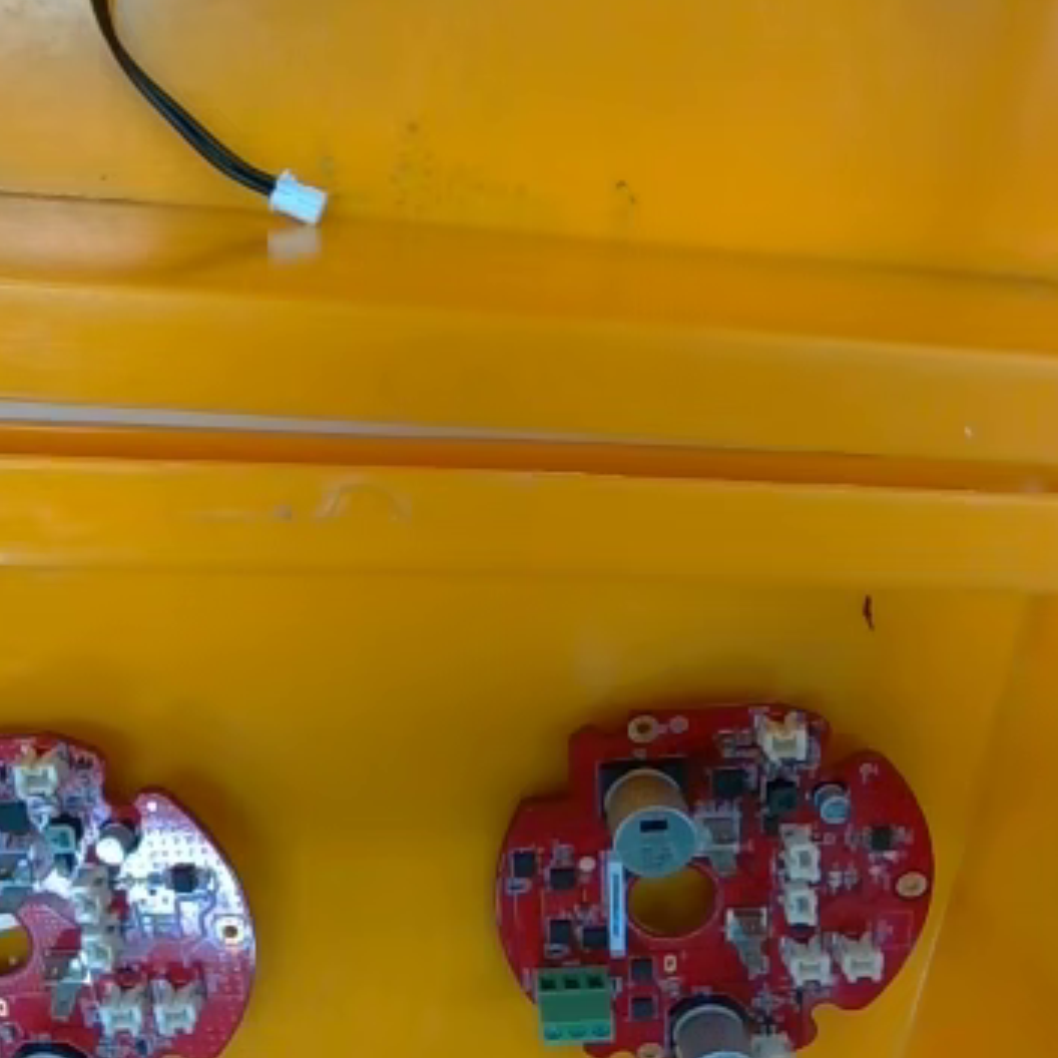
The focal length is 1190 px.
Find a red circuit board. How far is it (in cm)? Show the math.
Position in the image: (861, 852)
Endpoints: (500, 869), (926, 899)
Apparent span = √((926 - 500)² + (899 - 869)²) = 427 px
True span ≈ 9.0 cm
Distance from the camera = focal length · true span / apparent span = 1190 · 9.0 / 427 = 25.1 cm
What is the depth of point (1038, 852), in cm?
24.5
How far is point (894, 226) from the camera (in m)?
0.213
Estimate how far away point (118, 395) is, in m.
0.144
